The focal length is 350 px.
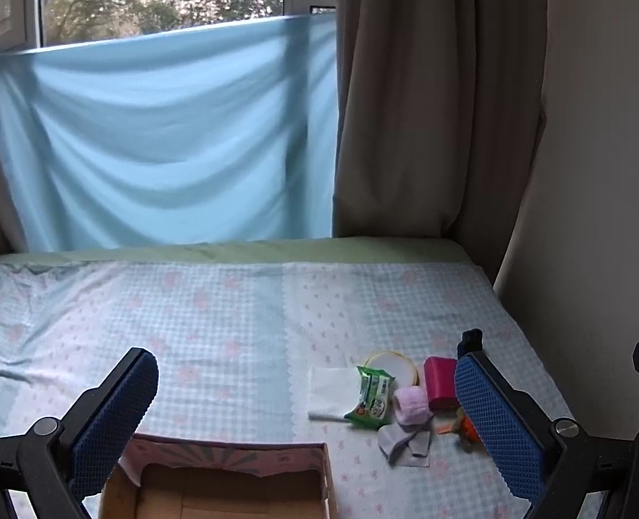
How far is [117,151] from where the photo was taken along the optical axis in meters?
0.983

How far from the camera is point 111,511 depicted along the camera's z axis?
329 millimetres

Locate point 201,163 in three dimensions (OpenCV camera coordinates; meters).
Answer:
(-0.377, -0.307, 1.053)

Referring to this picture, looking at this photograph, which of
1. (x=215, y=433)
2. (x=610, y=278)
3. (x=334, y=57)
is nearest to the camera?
(x=215, y=433)

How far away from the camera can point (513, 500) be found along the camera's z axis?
417 millimetres

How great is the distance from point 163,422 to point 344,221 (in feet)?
2.410

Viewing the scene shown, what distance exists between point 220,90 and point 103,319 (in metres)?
0.715

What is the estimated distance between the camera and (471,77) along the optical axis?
0.760 metres

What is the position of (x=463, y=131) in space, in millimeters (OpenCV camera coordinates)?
(388, -340, 848)

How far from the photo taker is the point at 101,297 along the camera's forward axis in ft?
2.547

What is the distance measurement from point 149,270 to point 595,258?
1122 millimetres

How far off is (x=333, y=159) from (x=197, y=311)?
634 millimetres

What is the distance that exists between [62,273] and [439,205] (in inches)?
43.76

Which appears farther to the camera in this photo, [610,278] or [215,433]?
[610,278]

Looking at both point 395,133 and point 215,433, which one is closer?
point 215,433

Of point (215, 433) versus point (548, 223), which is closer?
point (215, 433)

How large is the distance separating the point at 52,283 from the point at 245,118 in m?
0.759

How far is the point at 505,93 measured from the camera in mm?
772

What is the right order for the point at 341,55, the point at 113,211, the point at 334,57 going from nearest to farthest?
the point at 341,55
the point at 334,57
the point at 113,211

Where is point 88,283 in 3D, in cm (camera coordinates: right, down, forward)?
(-62.3, 6.7, 80.4)

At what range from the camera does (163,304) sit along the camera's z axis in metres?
0.776

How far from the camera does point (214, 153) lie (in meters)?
1.044

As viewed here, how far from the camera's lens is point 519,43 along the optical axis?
67.9cm
